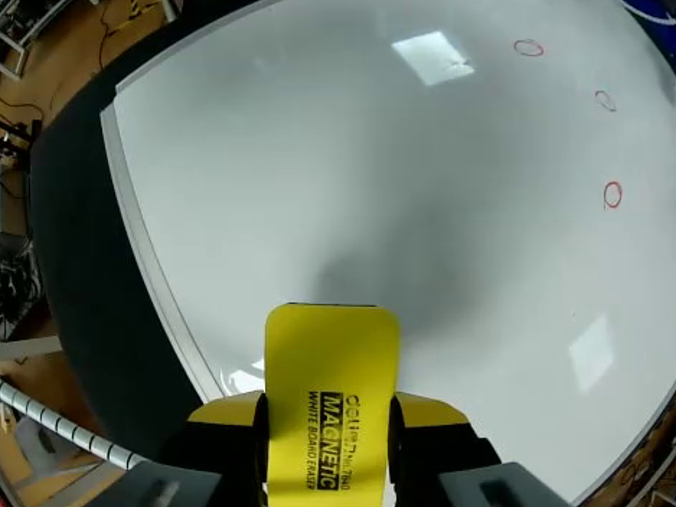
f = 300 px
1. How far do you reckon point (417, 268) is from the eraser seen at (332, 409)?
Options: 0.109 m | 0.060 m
0.109 m
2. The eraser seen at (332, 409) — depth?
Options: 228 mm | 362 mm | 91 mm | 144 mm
91 mm
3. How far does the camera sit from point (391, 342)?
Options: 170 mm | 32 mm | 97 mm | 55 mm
97 mm
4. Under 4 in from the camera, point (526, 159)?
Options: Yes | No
No
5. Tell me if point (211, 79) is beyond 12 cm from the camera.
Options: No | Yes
Yes
